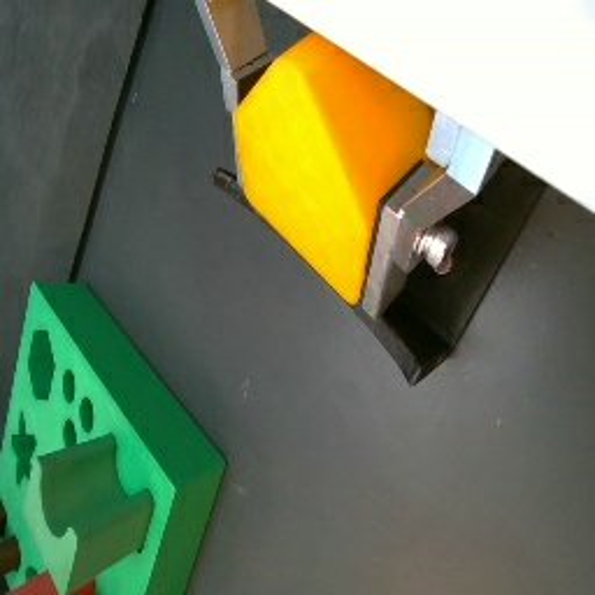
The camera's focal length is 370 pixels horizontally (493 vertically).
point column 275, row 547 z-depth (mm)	252
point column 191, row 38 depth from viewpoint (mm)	299
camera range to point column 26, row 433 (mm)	348
